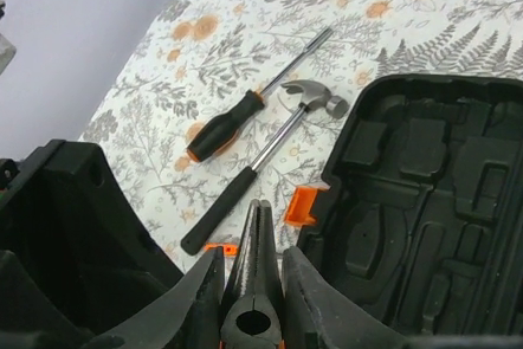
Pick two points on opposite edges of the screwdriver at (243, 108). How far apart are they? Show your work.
Physical size ≈ 18.9 cm
Edges: (193, 159), (321, 31)
Size in the image = √((321 - 193)² + (159 - 31)²) = 181 px
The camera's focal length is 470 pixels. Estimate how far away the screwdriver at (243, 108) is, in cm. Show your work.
Distance = focal length × physical size / size in the image = 470 × 18.9 / 181 = 49.1 cm
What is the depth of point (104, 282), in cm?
16.8
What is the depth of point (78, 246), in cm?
16.1
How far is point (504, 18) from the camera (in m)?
0.393
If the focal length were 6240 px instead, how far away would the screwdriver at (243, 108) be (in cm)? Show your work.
Distance = focal length × physical size / size in the image = 6240 × 18.9 / 181 = 651.6 cm
